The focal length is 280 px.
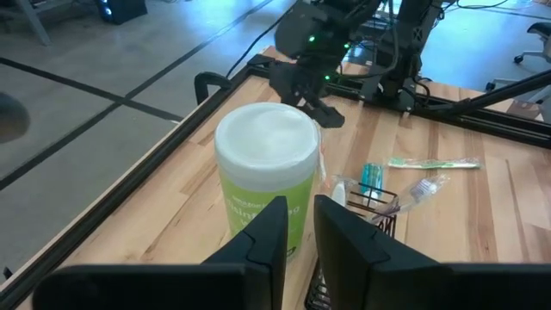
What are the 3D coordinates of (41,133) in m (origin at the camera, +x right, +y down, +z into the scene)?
(-1.620, -0.164, 1.895)

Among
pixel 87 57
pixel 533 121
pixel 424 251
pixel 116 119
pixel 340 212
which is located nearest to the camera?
pixel 340 212

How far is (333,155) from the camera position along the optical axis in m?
0.561

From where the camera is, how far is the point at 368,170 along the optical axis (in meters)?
0.521

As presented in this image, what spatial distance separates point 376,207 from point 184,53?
278.0 cm

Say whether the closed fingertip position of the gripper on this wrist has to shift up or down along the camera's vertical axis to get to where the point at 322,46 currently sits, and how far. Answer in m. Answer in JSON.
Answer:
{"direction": "up", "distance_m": 0.185}

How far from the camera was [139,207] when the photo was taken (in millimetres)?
461

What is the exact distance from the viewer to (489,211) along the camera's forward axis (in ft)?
1.548

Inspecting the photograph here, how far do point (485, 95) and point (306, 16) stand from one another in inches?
17.64

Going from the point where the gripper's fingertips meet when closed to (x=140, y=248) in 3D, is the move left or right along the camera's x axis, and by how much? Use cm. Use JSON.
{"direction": "left", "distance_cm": 21.3}

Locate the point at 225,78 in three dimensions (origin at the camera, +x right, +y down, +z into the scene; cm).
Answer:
(-12.5, -19.3, 68.0)

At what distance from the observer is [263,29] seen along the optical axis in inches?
127.36

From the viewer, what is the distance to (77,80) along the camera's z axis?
2.382 m

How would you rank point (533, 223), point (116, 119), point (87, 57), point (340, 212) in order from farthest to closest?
point (87, 57), point (116, 119), point (533, 223), point (340, 212)

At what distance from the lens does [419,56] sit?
0.586 m

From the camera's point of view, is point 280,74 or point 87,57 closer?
point 280,74

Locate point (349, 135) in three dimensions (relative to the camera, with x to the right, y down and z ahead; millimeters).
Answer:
(155, -48, 605)

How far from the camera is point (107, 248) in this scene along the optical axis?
41.0 centimetres

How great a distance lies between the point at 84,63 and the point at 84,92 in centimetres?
54.3

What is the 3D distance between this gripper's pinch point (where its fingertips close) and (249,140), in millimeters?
167

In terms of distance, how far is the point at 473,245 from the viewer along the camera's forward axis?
1.402 ft

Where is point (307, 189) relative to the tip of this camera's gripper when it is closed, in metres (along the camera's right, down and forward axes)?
(0.022, 0.014, 0.183)

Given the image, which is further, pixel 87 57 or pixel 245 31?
pixel 245 31

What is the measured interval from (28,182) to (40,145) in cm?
33.1

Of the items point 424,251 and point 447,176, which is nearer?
point 424,251

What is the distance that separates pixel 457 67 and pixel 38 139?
3.404 m

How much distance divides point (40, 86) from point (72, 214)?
1.505 meters
